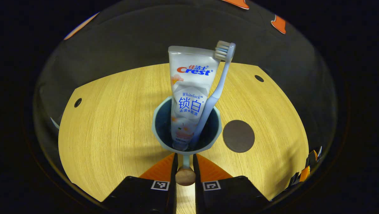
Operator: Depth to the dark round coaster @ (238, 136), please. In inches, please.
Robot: 8.7 in.
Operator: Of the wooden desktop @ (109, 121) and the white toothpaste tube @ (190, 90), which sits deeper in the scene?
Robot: The wooden desktop.
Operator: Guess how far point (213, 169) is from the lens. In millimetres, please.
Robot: 91 mm.
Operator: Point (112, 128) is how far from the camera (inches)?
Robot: 8.0 in.
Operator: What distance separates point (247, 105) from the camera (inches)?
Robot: 11.1 in.
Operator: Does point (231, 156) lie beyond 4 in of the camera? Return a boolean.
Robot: True
